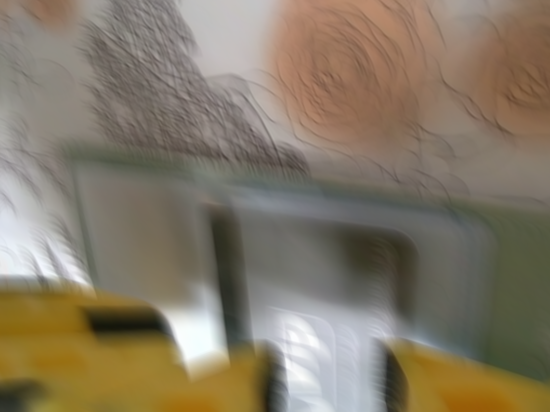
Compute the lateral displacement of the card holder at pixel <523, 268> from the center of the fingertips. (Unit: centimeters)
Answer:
That's 4.0 cm right.
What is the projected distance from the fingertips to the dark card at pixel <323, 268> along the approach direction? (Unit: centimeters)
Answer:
About 1.9 cm, forward only.
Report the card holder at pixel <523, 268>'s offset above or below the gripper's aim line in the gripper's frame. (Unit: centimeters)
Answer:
Offset is 2.2 cm up.
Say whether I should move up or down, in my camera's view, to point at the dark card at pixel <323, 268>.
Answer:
Head up to aim at the dark card at pixel <323, 268>.
